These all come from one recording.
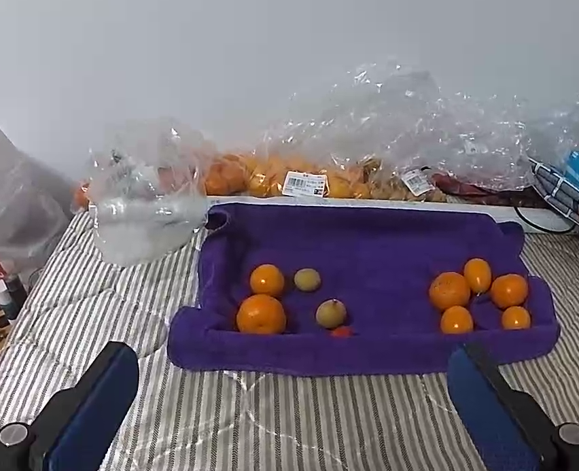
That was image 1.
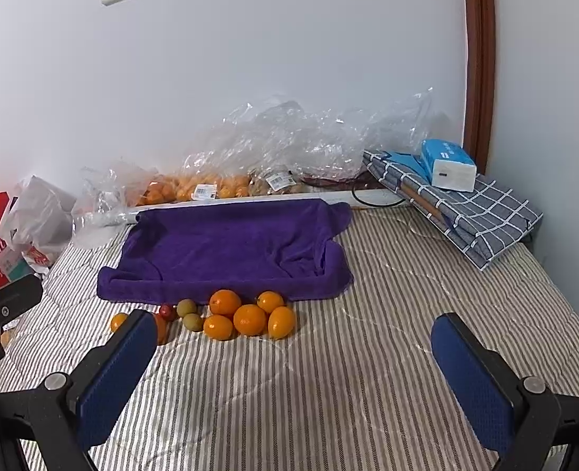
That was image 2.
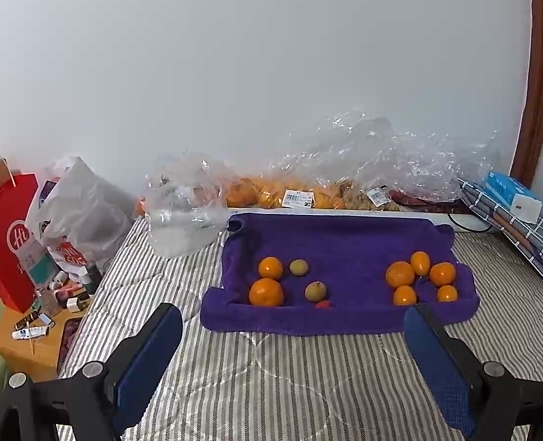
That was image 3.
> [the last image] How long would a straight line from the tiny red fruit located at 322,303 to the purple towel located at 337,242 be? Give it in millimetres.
157
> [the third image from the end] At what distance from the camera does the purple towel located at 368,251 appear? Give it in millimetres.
475
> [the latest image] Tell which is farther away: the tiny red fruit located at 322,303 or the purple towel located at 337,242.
purple towel
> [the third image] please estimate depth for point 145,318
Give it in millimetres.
357
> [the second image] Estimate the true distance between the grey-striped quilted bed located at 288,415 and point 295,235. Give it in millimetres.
299
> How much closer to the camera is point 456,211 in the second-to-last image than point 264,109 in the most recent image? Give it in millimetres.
130
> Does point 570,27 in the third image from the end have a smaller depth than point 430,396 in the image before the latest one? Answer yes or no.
No.
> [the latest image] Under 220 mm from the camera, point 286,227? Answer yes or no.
No.
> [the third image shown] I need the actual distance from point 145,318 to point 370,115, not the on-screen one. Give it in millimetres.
566
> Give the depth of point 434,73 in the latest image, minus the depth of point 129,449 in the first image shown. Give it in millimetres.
265
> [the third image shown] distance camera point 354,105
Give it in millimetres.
577
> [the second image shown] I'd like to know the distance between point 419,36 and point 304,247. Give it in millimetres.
532
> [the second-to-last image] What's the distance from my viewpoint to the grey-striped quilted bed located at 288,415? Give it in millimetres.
297
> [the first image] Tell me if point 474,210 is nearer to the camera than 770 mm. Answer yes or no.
Yes.
